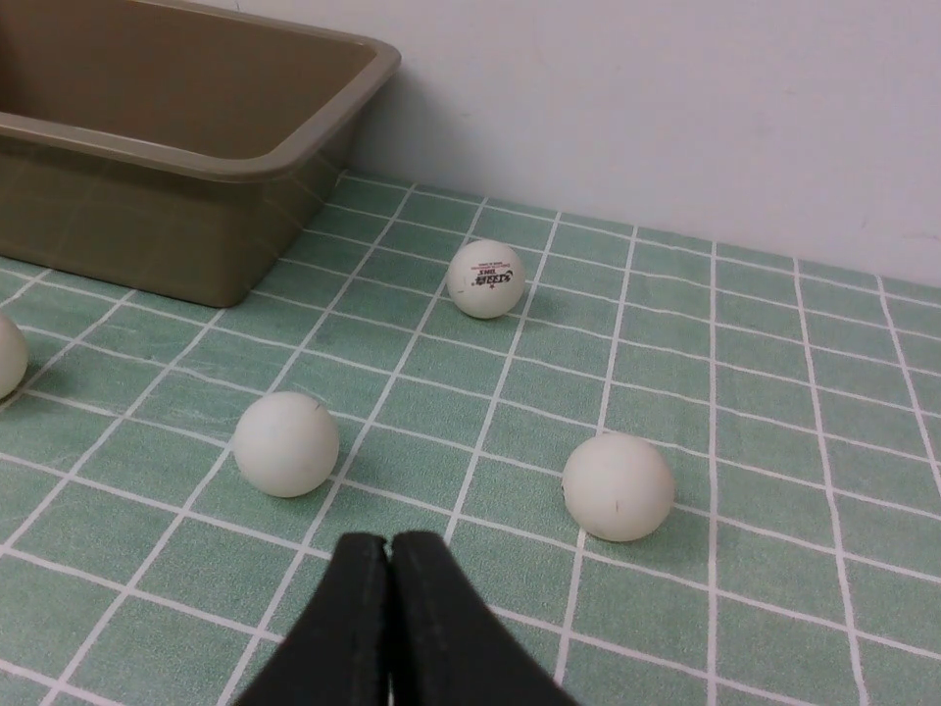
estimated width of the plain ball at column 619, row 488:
1.6 in
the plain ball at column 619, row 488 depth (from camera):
12.7 in
